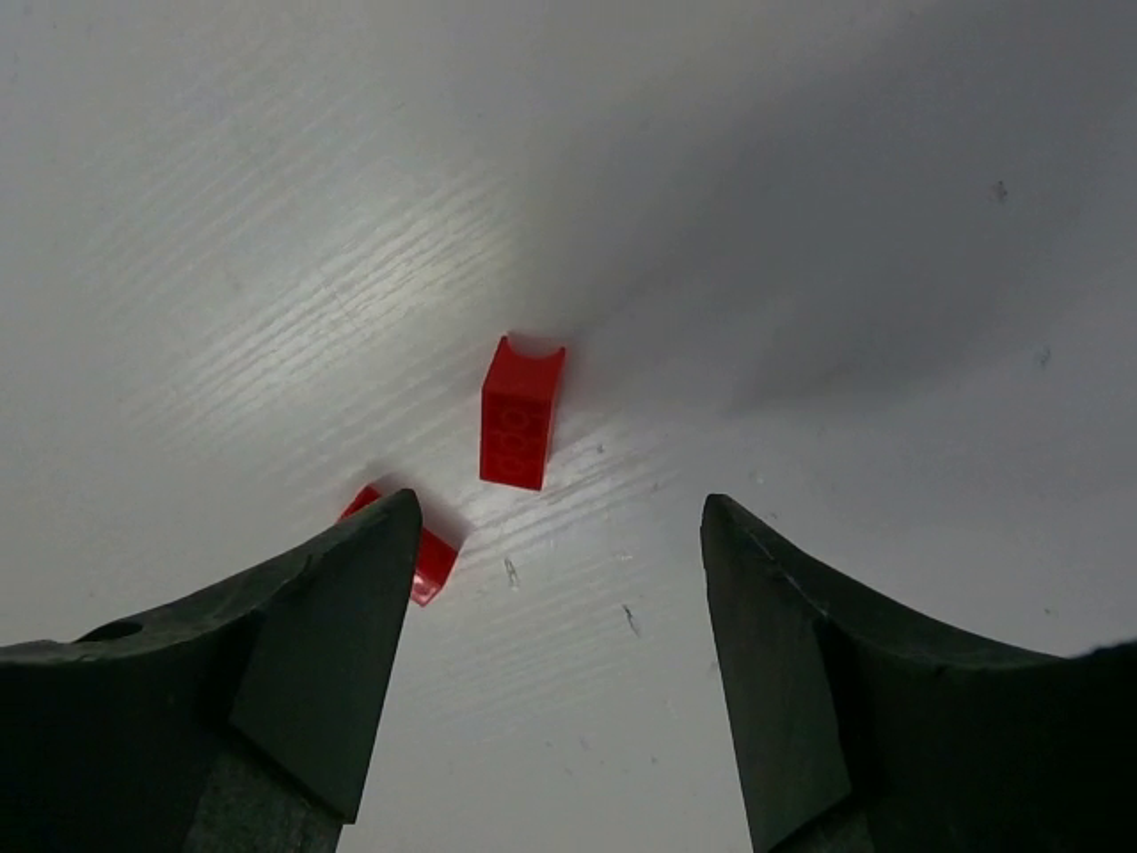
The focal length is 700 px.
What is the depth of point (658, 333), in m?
0.162
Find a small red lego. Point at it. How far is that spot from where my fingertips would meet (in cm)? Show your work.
Where the fingertips would meet: at (557, 509), depth ≈ 14.9 cm
Small red lego: at (519, 390), depth ≈ 15.6 cm
Ahead = object depth - fingertip depth = 15.6 - 14.9 = 0.7 cm
Right of the fingertips ≈ -0.9 cm
Down from the fingertips ≈ -2.6 cm
Distance = √(ahead² + right² + down²) = √(0.7² + (-0.9)² + (-2.6)²) = 2.8 cm
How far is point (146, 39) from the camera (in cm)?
14.4
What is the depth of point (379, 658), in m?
0.124
